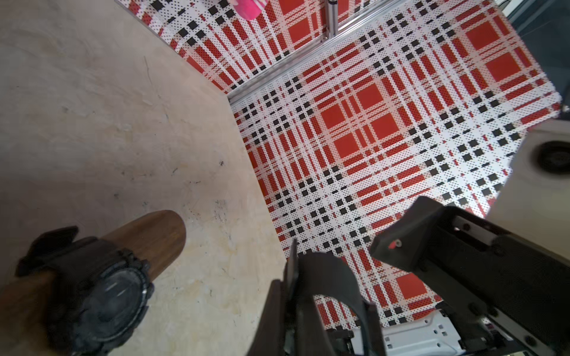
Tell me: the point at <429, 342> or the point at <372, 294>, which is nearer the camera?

the point at <429, 342>

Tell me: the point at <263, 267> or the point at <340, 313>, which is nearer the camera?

the point at <263, 267>

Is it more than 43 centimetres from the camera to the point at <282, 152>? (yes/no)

yes

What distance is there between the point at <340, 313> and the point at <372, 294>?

around 12.9 centimetres

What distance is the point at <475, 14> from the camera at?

around 67.1 centimetres

